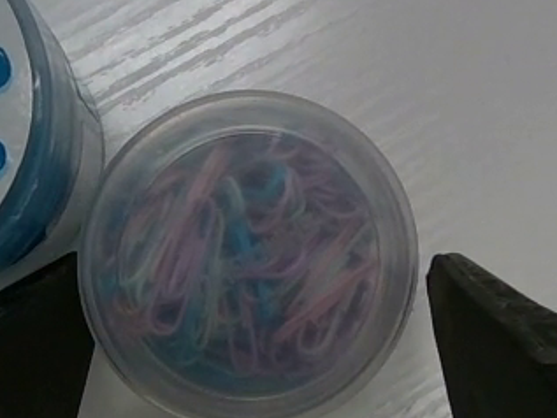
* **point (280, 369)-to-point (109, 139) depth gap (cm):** 4.6
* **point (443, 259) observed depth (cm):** 13.9
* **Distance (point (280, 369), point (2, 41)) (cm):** 6.8
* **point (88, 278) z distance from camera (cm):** 11.7
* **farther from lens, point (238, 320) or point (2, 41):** point (238, 320)
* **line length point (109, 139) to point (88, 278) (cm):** 5.5
